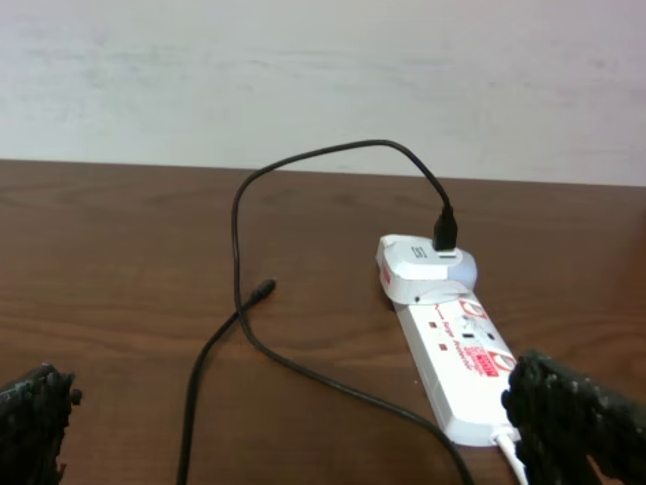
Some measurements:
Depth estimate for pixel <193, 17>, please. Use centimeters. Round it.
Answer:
About 50 centimeters.
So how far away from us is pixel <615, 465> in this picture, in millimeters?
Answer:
About 72 millimeters.
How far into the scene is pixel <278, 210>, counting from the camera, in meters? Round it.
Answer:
About 0.51 meters.
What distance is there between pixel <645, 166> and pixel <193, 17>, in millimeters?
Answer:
About 641 millimeters.
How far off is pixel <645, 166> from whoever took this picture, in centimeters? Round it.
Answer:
About 67 centimeters.
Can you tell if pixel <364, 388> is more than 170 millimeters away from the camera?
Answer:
Yes.
